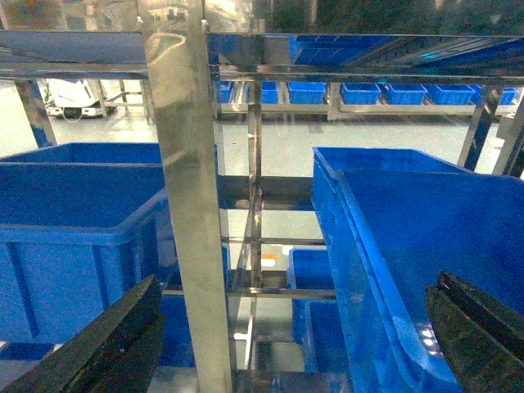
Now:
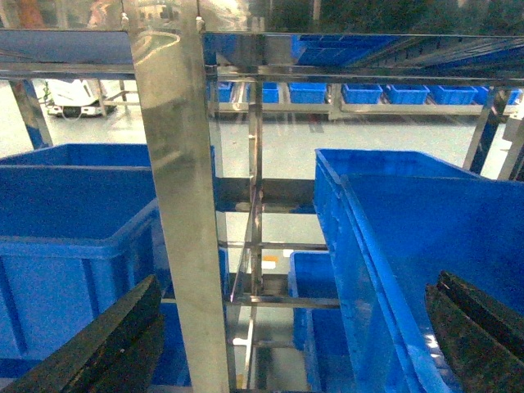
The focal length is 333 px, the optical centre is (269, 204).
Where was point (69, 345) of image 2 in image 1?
on the gripper
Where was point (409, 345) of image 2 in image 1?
[395, 317]
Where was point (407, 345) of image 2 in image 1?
[393, 317]
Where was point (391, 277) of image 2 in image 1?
[382, 261]
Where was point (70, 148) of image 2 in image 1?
[73, 147]
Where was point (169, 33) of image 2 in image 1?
[176, 34]
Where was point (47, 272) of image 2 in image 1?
[58, 259]
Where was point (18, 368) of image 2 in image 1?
[30, 351]
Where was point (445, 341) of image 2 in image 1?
on the gripper
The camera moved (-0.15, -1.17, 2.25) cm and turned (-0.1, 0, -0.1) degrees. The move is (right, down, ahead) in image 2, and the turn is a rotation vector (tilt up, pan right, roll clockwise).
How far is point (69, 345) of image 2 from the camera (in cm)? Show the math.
Match in image 1: it moves with the camera, so can't triangulate
Depth ≈ 7.1 cm
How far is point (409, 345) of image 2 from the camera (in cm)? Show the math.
Match in image 1: (395, 317)
Lens distortion: small
With the camera's turn undone = (395, 317) rotated by (0.1, 0, 0.1) degrees = (395, 317)
Disparity in y = 317 − 345 = -28 px
Pixels from centre = 317 − 204 = 113 px
Depth = (focal length × move down − pixels from centre × move ahead) ÷ disparity = (333 × (-1.17) − 113 × 2.25) ÷ (-28) = (-389.61 − 254.25) ÷ (-28) = -643.86 ÷ (-28) = 23.0 cm
